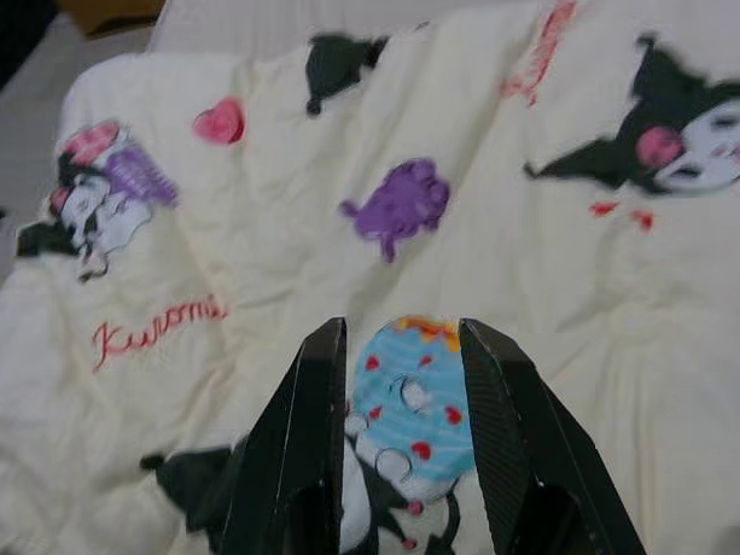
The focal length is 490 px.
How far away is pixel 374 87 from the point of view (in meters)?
0.583

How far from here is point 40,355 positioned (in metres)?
0.491

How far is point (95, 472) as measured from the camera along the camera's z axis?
1.314 ft

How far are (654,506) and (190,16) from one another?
924 mm

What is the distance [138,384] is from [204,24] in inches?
24.78

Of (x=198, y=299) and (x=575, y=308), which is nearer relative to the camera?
(x=575, y=308)

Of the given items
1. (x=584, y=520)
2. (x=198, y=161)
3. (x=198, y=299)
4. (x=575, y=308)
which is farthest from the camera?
(x=198, y=161)

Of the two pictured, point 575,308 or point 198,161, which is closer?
point 575,308

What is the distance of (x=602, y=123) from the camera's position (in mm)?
486

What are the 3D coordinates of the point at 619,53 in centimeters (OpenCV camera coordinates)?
(26.2, -23.5, 52.0)

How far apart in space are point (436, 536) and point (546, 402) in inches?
11.50

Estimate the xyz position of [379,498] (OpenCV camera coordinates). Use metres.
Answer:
(0.007, 0.151, 0.340)

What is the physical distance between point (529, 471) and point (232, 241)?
1.597 ft

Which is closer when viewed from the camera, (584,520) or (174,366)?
(584,520)

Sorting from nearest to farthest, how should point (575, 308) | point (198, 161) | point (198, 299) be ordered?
point (575, 308)
point (198, 299)
point (198, 161)

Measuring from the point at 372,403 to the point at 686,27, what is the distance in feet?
1.634

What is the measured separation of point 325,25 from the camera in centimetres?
71.3

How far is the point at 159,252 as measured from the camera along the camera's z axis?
527 millimetres

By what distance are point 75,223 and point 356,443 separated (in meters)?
0.432

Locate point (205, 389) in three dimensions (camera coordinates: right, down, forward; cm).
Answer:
(-14.3, 9.7, 43.1)

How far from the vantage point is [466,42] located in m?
0.577

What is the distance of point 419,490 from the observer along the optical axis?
0.339 meters

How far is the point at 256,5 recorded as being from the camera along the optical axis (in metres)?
0.806
